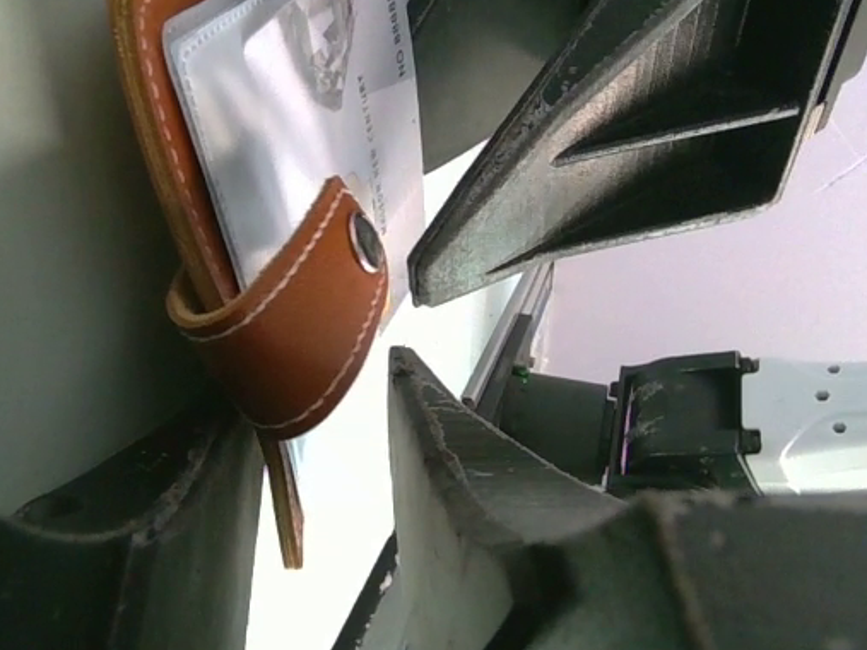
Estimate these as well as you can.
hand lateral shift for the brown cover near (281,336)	left by 0.2 inches
